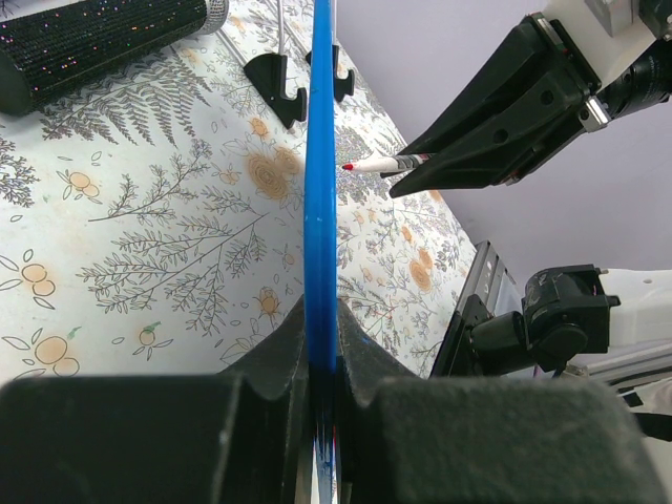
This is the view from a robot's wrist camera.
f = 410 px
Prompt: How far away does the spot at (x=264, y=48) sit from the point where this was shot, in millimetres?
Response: Roughly 447 mm.

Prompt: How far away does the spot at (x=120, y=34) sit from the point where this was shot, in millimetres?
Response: Roughly 247 mm.

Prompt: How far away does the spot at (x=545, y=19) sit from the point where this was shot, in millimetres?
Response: Roughly 234 mm.

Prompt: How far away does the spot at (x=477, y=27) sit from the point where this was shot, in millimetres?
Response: Roughly 596 mm.

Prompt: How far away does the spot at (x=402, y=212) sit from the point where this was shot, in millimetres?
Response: Roughly 520 mm.

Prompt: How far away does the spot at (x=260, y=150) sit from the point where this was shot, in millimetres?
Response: Roughly 356 mm.

